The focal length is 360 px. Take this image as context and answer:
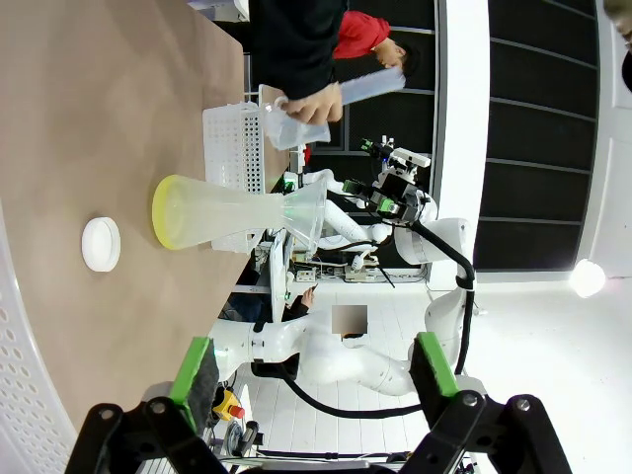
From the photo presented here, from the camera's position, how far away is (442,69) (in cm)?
384.9

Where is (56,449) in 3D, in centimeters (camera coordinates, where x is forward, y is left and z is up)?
(16.3, 17.2, -13.8)

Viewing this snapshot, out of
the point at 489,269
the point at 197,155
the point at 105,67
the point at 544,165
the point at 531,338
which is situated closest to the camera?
the point at 105,67

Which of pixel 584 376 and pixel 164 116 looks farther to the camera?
pixel 584 376

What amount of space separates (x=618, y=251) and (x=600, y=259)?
417 mm

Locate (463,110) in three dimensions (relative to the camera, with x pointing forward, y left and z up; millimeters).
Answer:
(3959, -1852, 1653)

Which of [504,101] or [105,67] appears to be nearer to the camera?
[105,67]

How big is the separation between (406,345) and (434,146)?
2.554 metres

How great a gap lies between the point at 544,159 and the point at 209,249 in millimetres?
5084

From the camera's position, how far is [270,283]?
2256 mm

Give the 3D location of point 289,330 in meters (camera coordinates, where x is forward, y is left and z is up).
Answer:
(0.943, 0.066, -0.234)

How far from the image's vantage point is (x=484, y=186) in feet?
14.502

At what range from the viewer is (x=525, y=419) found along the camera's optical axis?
0.083 m

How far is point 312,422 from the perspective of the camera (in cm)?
290.2

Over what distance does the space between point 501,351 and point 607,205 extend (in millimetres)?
2873

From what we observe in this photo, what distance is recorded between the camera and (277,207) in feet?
1.459

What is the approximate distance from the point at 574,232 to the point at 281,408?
4969 millimetres

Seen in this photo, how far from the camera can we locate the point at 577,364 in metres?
3.081

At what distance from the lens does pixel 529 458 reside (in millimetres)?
72

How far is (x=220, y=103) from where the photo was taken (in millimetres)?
695

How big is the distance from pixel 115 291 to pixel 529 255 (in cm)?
567.1

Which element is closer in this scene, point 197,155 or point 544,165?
point 197,155

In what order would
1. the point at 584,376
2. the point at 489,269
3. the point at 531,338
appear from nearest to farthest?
1. the point at 584,376
2. the point at 531,338
3. the point at 489,269
